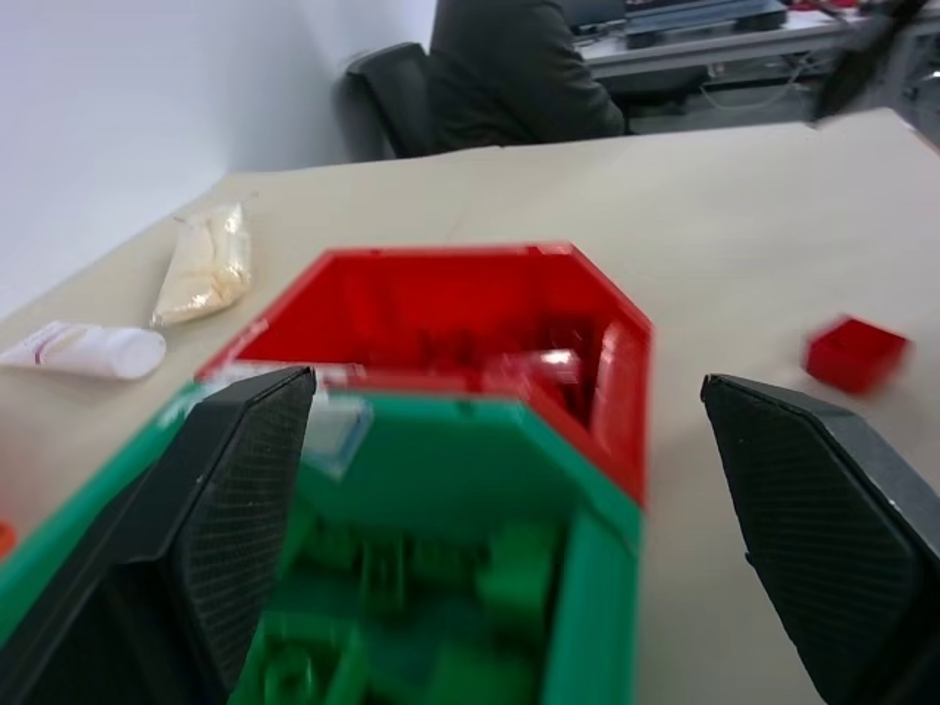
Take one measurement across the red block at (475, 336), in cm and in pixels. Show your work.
Actual size ~ 17.8 cm
Opposite edges: (294, 284), (647, 386)
Size in pixels = sqrt((647 - 294)**2 + (386 - 284)**2) = 367 px
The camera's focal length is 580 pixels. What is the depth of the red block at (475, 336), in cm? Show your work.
Depth = focal length * actual size / size in pixels = 580 * 17.8 / 367 = 28.1 cm
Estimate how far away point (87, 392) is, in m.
0.393
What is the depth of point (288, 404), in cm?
8.8
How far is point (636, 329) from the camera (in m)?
0.274
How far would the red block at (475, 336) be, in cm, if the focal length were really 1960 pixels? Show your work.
Depth = focal length * actual size / size in pixels = 1960 * 17.8 / 367 = 95.1 cm
